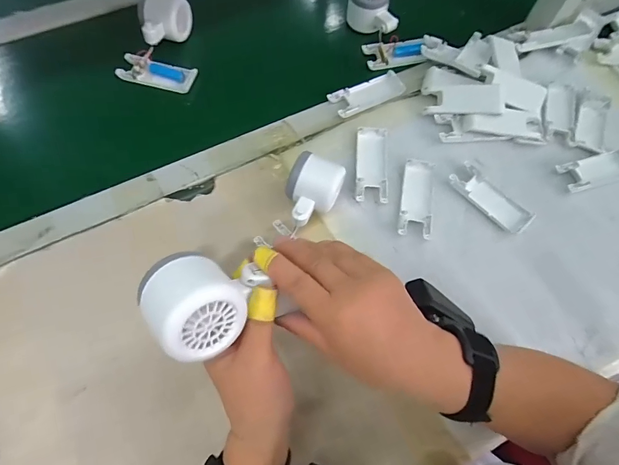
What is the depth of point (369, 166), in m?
0.468
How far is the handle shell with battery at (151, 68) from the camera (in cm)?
53.1
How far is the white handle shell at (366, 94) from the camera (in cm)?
52.2
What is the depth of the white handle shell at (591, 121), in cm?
50.5
